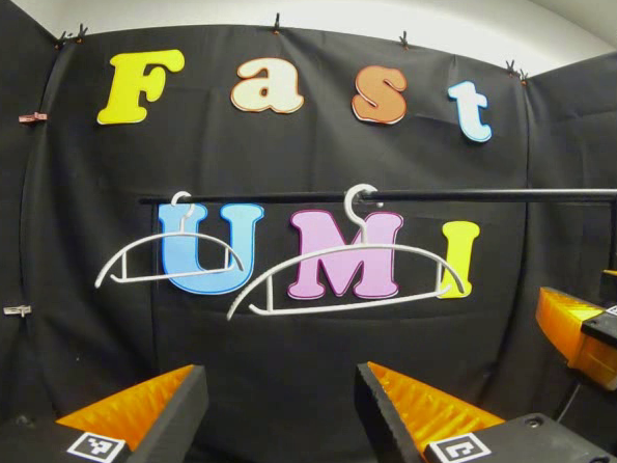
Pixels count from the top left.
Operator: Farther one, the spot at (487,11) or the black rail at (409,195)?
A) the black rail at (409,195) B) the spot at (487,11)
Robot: B
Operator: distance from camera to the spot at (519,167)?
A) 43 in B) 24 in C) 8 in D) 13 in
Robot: A
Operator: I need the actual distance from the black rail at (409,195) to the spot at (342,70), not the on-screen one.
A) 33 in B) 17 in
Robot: A
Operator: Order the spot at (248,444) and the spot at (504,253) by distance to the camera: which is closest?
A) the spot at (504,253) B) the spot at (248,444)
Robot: B
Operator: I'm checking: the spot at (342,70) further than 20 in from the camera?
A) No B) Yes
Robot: B
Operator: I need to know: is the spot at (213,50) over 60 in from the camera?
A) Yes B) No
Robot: B
